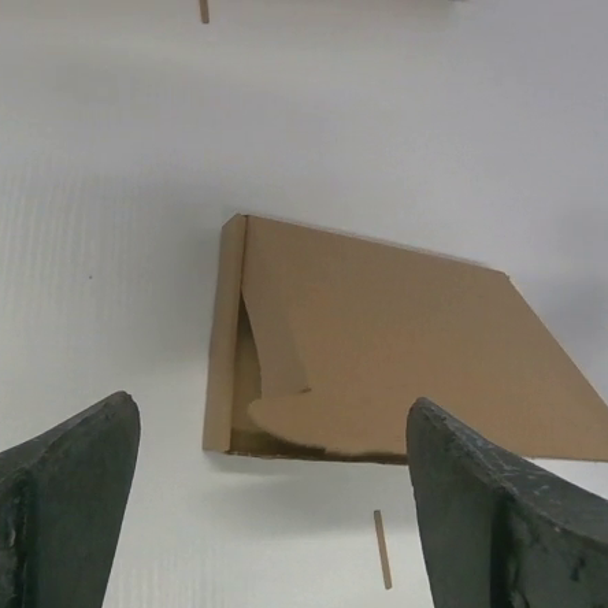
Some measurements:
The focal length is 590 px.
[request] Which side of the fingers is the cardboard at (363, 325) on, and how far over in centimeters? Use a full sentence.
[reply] The left/right displacement of the cardboard at (363, 325) relative to the tool tip is 3.8 cm right.
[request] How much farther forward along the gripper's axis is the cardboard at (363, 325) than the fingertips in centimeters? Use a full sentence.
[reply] The remaining forward travel before the fingers are even with the cardboard at (363, 325) is 10.4 cm.
